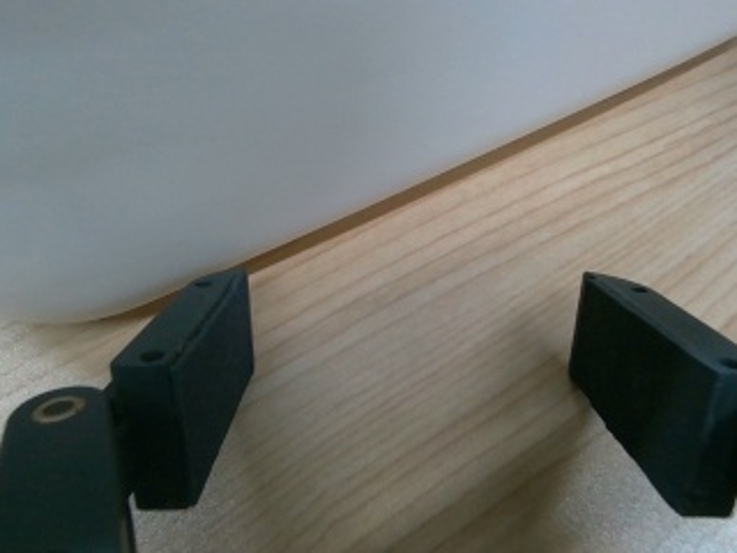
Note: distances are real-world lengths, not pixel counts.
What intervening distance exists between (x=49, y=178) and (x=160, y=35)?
1.06 inches

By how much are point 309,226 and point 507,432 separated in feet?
0.193

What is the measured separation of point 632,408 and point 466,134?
6.5 cm

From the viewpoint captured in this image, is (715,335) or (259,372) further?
(259,372)

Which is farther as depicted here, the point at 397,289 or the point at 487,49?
the point at 397,289

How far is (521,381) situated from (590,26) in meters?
0.076

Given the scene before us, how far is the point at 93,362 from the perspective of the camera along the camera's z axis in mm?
105

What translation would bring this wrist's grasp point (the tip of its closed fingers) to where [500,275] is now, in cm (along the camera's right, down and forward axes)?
(2.2, -0.8, 0.4)

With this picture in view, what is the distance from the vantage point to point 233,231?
0.093 m

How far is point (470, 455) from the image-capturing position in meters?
0.097

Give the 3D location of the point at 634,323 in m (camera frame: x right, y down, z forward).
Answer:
(0.040, 0.007, 0.076)

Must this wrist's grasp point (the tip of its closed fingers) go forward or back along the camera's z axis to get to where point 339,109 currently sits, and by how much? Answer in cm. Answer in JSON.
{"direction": "back", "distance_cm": 2.7}

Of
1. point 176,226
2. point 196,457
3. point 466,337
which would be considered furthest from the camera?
point 466,337

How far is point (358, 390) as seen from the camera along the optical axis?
0.103 meters

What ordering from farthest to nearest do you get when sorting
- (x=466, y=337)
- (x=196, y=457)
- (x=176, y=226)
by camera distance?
(x=466, y=337) → (x=176, y=226) → (x=196, y=457)

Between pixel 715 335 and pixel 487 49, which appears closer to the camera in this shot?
pixel 715 335

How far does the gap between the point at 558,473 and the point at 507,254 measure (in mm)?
50

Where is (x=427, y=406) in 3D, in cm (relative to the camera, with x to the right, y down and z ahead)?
(1.2, 2.7, 10.2)

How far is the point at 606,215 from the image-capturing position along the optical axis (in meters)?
0.126

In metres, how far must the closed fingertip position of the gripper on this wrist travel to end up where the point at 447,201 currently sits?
0.032

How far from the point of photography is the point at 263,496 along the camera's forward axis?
9.3 cm

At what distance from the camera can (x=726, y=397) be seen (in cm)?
6.2

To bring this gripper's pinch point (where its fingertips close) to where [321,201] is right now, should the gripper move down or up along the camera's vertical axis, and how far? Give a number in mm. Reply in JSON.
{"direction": "up", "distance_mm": 23}

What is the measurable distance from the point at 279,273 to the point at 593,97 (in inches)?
3.63

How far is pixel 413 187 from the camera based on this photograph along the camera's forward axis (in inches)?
5.10

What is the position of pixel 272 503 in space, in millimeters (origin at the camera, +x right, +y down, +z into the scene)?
(-18, 42, 92)

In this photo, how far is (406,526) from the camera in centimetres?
9.1
